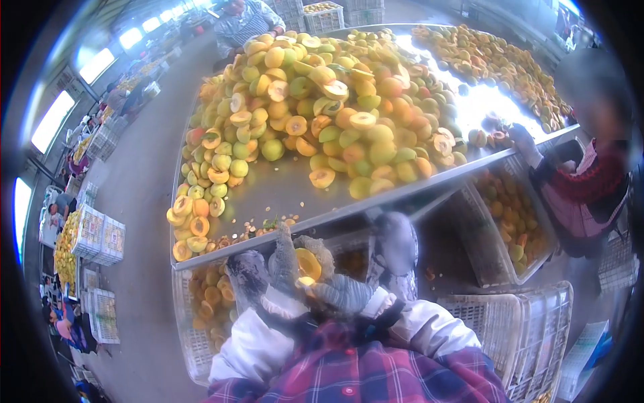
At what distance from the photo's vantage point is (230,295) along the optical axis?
63.1cm

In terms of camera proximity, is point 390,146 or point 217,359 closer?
point 217,359

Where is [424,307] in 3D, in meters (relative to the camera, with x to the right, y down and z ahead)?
(0.154, 0.164, 0.289)

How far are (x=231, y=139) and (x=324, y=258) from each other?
1.476 feet

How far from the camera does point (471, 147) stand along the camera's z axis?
52.4 cm

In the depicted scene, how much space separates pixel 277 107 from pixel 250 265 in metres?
0.44

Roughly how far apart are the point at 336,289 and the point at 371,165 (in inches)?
12.00

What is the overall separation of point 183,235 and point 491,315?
1.18 meters

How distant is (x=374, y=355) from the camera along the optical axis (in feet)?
0.81

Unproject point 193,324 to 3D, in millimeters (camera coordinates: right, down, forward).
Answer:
(-563, 472, 601)

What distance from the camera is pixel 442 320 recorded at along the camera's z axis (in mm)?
276

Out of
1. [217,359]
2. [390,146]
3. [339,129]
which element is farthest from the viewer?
[339,129]

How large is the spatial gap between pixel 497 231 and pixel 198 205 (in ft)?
3.18

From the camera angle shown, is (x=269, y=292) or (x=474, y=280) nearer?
(x=269, y=292)

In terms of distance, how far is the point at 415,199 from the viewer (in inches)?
22.82

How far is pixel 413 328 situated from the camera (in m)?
0.28

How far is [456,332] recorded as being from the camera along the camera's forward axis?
25.1 centimetres

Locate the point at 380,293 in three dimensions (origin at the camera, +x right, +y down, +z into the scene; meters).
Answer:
(0.084, 0.145, 0.323)

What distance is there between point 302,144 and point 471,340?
1.890 feet

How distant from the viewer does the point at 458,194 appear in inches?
28.52

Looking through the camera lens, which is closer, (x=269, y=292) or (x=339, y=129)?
(x=269, y=292)

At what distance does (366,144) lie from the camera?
0.47 meters

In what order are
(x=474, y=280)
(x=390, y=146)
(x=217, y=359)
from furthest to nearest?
(x=474, y=280)
(x=390, y=146)
(x=217, y=359)
